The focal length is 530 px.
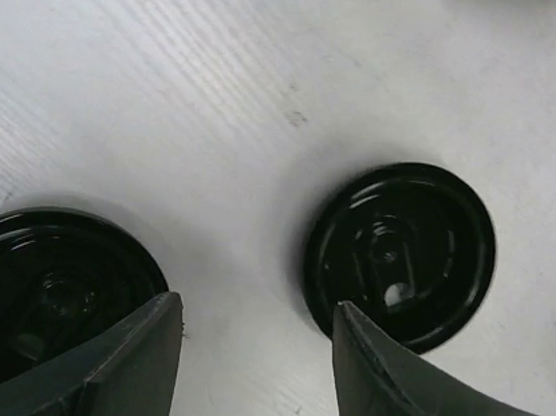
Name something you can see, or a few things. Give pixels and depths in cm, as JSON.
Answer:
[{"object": "table", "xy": [182, 82], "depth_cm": 20.8}, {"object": "loose black lid", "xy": [399, 256], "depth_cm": 24.4}]

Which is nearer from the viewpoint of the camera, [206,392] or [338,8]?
[338,8]

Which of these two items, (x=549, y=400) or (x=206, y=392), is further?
(x=549, y=400)

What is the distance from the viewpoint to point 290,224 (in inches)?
9.20

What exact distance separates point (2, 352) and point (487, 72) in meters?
0.24

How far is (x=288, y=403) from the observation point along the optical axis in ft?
0.84

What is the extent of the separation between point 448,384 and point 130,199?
0.16 metres

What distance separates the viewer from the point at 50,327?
20.8 cm

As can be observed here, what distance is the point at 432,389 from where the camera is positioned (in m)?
0.08

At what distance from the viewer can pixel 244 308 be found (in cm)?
23.7

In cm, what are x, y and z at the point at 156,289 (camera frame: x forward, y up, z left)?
(21.2, -3.3, 5.0)

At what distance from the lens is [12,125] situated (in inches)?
7.63

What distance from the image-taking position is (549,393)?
0.31 metres

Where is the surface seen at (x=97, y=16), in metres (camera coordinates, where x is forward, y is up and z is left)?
(0.194, 0.069, 0.065)

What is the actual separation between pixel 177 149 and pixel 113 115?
0.090 ft

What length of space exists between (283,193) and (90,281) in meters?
0.09

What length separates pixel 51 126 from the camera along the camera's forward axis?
19.8cm

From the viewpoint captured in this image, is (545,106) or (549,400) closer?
(545,106)
